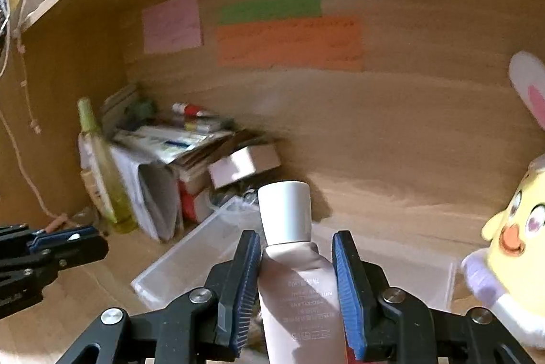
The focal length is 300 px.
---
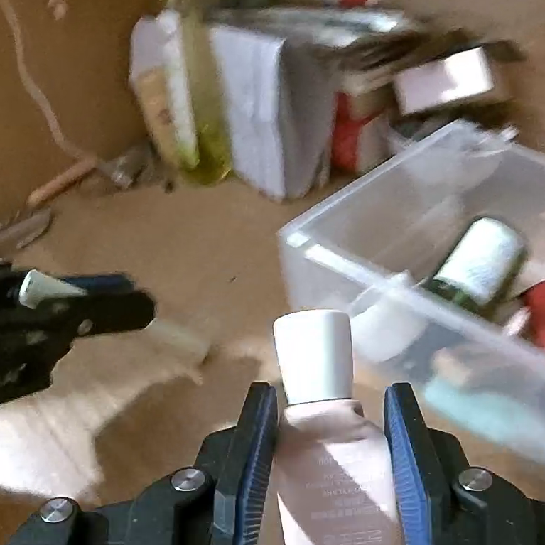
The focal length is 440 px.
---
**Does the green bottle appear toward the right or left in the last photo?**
right

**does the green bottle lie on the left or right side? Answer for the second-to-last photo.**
left

